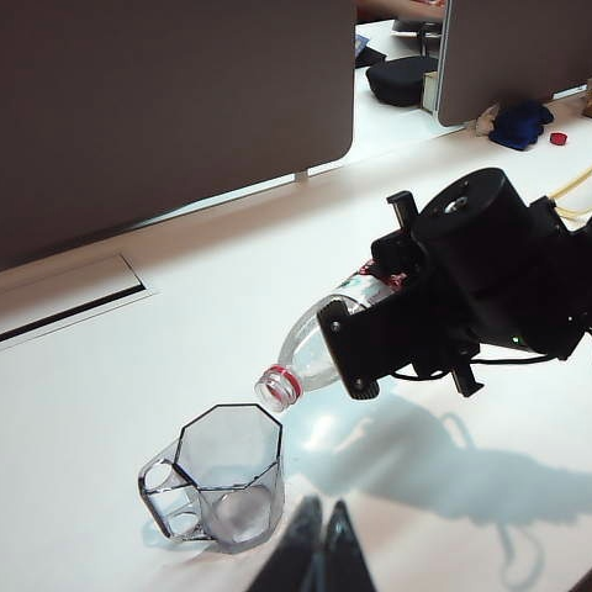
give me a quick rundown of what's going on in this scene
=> A black robot gripper is holding a clear plastic bottle tilted toward a transparent mug with a handle on a white table. Dark divider panels stand behind, with a blue cloth-like item and a small red object near the upper right. The tips of another dark gripper show at the bottom edge.
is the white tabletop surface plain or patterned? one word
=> Plain
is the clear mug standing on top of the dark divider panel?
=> No, it's on the table
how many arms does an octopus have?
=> Eight arms
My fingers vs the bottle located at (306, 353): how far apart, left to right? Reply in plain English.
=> For the bottle located at (306, 353): 49 millimeters left.
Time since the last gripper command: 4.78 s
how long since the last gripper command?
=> It's been 4.78 s since the last gripper command.
